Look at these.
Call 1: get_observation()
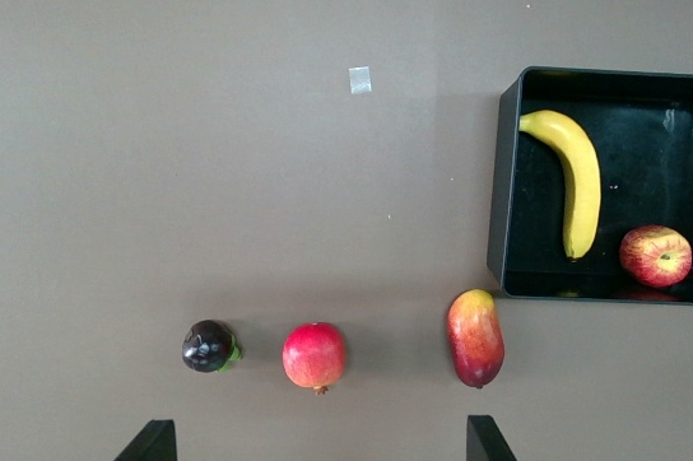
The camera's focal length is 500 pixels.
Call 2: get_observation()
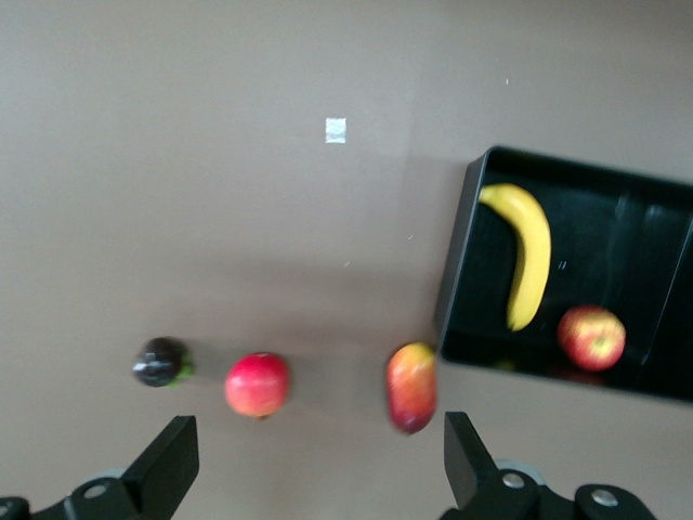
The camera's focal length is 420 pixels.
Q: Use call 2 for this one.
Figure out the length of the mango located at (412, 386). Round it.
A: Approximately 11 centimeters.
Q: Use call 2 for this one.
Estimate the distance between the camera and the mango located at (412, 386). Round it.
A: Depth: 53 centimeters.
